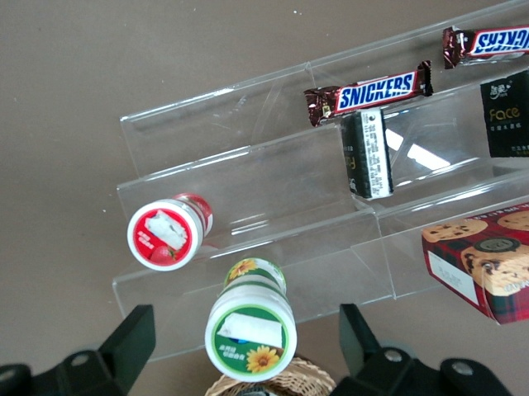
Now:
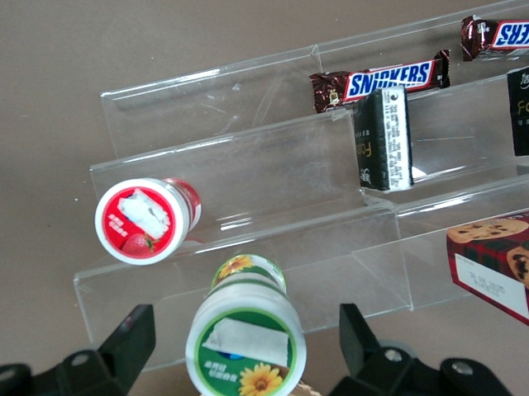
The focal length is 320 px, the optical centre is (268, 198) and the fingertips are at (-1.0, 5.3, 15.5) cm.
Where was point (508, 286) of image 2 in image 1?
[463, 279]
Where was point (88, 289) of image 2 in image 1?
[124, 291]
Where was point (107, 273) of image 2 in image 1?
[140, 277]
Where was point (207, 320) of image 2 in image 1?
[220, 314]
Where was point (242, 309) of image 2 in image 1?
[246, 305]
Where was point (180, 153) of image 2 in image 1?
[192, 170]
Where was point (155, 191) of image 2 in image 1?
[174, 211]
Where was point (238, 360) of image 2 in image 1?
[244, 344]
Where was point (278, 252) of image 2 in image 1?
[279, 254]
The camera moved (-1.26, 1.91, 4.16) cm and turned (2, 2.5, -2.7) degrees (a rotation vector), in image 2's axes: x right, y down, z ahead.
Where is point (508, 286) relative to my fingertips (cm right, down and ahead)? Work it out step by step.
Same point in image 1: (463, 279)
Lens distortion: small
With the camera's turn undone = (463, 279) rotated by (-2, -2.5, 2.7) degrees = (442, 297)
Disparity in x = 442 - 508 = -66 px
Pixels from centre = 442 - 268 = 174 px
Depth = (focal length * move right - pixels from centre * move ahead) / disparity = (320 * (-1.26) - 174 * 4.16) / (-66) = (-403.2 - 723.84) / (-66) = -1127.04 / (-66) = 17.1 cm
Right of the camera: about 13.0 cm
Down from the camera: about 4.8 cm
Offset = (right, down, depth) - fingertips = (13.0, 4.8, 17.1) - (-1.0, 5.3, 15.5) = (14.0, -0.5, 1.6) cm
Between the fingers? no
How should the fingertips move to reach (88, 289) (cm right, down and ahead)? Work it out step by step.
Same point in image 1: (124, 291)
Lens distortion: small
With the camera's turn undone = (124, 291) rotated by (-2, -2.5, 2.7) degrees = (101, 298)
Disparity in x = 101 - 88 = 13 px
Pixels from centre = 101 - 268 = -167 px
Depth = (focal length * move right - pixels from centre * move ahead) / disparity = (320 * (-1.26) - (-167) * 4.16) / 13 = (-403.2 - (-694.72)) / 13 = 291.52 / 13 = 22.4 cm
Right of the camera: about -12.7 cm
Down from the camera: about 6.5 cm
Offset = (right, down, depth) - fingertips = (-12.7, 6.5, 22.4) - (-1.0, 5.3, 15.5) = (-11.7, 1.2, 6.9) cm
Between the fingers? no
